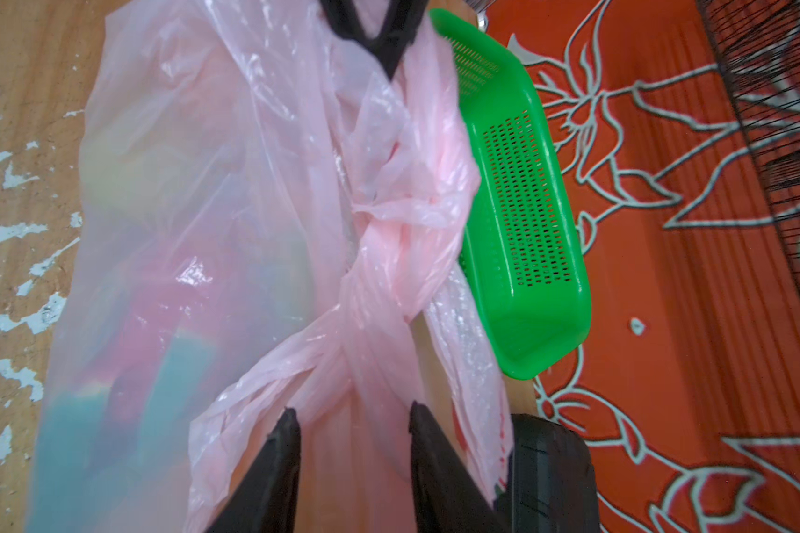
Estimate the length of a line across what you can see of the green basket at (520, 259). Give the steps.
Actual span ≈ 37.8 cm
Edges: (455, 16), (551, 365)
Span in pixels = √((551 − 455)² + (365 − 16)²) = 362 px
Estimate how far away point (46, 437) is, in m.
0.173
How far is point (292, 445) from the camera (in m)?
0.083
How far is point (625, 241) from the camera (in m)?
0.441
